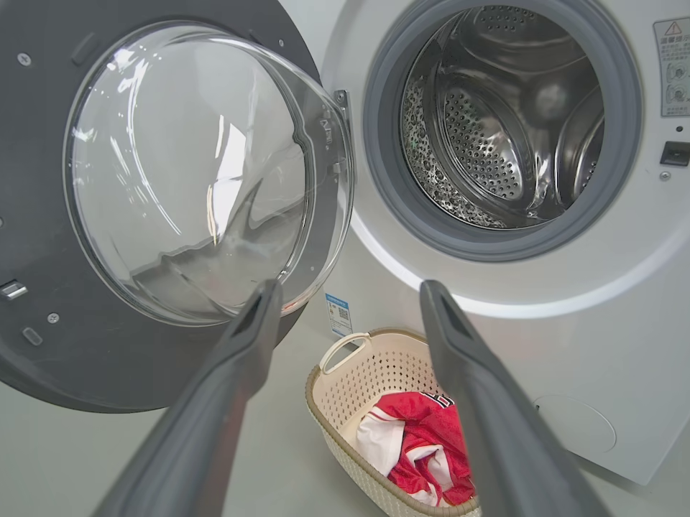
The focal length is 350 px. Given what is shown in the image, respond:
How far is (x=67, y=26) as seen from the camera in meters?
0.24

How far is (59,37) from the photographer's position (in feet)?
0.78

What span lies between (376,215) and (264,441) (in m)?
0.47

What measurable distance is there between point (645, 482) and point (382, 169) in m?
0.60

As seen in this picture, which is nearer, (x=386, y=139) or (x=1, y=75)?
(x=1, y=75)

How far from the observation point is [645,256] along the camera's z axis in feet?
1.24

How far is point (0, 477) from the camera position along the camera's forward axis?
59.6cm

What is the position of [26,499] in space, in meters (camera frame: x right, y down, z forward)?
(-0.575, 0.432, 0.555)

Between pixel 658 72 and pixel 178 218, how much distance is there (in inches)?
17.72

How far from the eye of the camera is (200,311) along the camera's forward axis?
0.36 m

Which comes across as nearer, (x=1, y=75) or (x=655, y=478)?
(x=1, y=75)

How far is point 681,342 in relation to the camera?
0.37 meters

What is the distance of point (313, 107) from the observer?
0.44m

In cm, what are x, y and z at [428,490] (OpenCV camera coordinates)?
(12.1, 33.7, 48.5)

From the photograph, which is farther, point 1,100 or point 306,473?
point 306,473

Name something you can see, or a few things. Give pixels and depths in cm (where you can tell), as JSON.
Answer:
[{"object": "bare steel drum", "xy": [502, 122]}, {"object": "basket", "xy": [374, 359], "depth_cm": 65.4}, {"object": "clothes", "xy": [422, 445], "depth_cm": 52.9}]

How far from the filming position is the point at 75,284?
10.39 inches

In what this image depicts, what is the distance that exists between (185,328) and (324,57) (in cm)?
39.4
